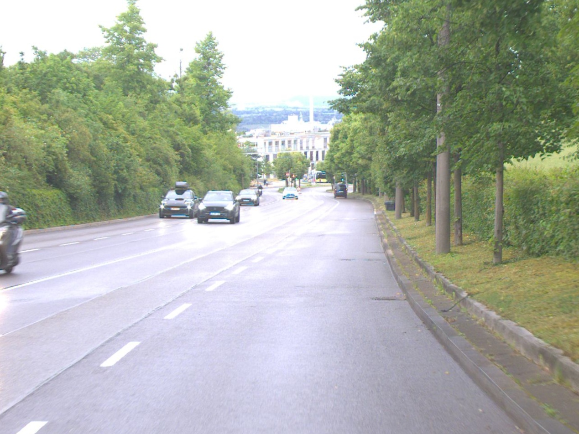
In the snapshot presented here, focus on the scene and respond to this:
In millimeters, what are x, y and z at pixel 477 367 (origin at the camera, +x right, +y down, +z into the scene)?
(1632, 1298, 13547)

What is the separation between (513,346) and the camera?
48.5 ft

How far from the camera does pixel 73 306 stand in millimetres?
21644

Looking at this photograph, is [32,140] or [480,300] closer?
[480,300]

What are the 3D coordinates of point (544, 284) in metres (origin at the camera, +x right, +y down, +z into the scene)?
(3.10, 0.81, 19.05)

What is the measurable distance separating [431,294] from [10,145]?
38.6 meters

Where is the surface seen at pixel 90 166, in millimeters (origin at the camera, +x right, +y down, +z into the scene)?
(-8790, -2222, 69043)

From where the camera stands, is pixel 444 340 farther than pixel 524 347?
Yes

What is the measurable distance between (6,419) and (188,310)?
10.2 metres

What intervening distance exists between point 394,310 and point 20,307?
5153 mm

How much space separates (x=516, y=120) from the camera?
25.0 metres

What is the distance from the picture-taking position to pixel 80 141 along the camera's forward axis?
69583 mm

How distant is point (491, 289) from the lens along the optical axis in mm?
20239

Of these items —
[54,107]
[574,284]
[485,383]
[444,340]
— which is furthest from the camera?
[54,107]

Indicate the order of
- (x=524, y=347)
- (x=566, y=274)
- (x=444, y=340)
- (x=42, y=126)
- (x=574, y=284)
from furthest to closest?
(x=42, y=126) > (x=566, y=274) > (x=574, y=284) > (x=444, y=340) > (x=524, y=347)

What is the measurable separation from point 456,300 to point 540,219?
17.9 ft

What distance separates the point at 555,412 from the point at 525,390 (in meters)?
1.30

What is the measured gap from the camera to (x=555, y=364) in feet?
41.4

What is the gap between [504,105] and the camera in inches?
986

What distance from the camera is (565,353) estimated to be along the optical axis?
12557mm

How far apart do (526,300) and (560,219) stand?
7.05 meters

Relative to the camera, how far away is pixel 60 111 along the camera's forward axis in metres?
73.1

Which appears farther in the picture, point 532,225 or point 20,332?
point 532,225
